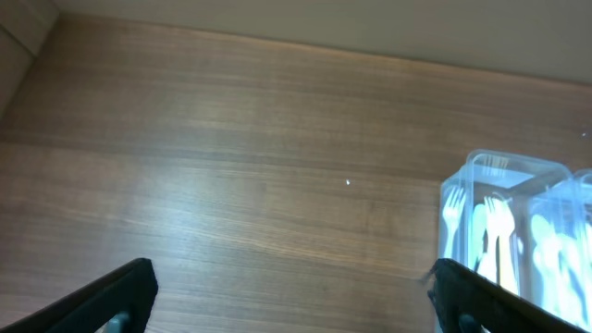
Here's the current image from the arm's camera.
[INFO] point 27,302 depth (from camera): 412 mm
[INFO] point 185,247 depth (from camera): 439 mm
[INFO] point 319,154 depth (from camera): 492 mm
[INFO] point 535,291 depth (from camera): 421 mm
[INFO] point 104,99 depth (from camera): 523 mm
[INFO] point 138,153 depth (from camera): 489 mm
